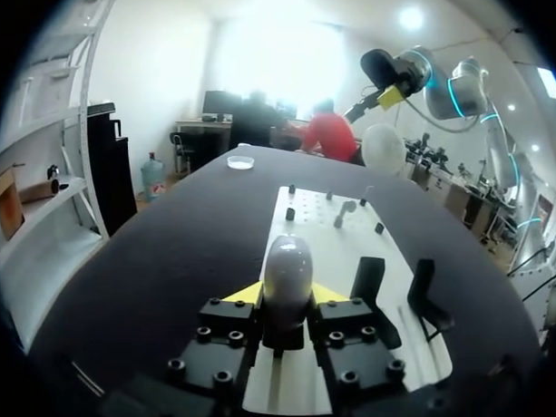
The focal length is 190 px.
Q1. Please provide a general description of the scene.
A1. A gripper with black and yellow parts holds a rounded, pale, glossy object above a white board fitted with small pegs and black pieces. The board lies on a dark table, with a robotic arm to the right and white shelving to the left. In the background, people sit near a bright window.

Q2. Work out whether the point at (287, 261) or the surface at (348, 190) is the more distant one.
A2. The surface at (348, 190).

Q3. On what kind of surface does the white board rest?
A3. A dark tabletop.

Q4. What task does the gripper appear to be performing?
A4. Holding a rounded, bulb-like object over a board, possibly to place or install it.

